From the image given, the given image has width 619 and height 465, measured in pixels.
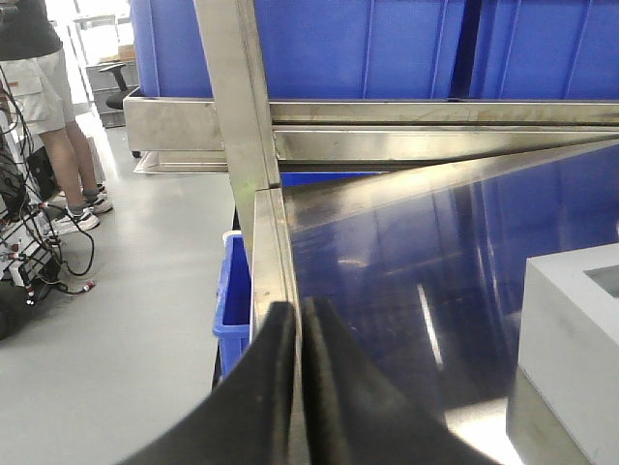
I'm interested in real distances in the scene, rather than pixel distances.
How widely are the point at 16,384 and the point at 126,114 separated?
1.226 meters

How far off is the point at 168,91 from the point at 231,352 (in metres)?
0.433

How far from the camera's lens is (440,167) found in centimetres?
61.6

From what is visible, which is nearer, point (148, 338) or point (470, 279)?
point (470, 279)

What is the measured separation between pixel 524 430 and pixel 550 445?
0.014 m

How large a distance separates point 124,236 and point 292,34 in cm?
184.9

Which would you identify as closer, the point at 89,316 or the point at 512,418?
the point at 512,418

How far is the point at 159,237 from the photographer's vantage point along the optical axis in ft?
7.248

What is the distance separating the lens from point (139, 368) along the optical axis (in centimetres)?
145.9

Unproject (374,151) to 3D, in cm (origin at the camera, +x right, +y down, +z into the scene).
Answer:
(10.3, -7.9, 63.5)

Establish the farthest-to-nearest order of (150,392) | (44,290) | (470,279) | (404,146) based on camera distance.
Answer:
(44,290), (150,392), (404,146), (470,279)

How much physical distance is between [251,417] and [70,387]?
1.585 m

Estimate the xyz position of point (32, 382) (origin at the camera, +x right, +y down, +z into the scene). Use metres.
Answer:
(-0.800, 0.516, 1.464)

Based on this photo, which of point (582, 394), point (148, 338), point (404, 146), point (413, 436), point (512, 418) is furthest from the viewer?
point (148, 338)

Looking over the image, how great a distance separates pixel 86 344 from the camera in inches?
62.89

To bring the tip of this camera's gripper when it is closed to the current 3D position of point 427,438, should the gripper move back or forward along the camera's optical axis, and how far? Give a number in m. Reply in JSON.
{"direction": "back", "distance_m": 0.056}

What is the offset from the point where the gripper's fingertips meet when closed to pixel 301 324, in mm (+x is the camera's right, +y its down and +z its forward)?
(1, 1, 13)

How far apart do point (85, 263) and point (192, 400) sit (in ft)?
3.487

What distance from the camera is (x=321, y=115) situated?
2.109 ft

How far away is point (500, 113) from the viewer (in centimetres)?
65.7

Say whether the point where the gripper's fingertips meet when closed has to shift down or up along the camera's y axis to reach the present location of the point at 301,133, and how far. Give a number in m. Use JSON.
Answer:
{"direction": "up", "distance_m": 0.130}

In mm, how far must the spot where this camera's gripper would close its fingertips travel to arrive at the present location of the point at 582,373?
187

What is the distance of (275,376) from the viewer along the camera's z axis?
83 millimetres

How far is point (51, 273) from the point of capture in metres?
1.977

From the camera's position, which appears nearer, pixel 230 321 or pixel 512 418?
pixel 512 418

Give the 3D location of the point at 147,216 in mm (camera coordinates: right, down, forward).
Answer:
(-759, 25, 2442)

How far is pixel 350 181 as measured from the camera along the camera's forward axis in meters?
0.612
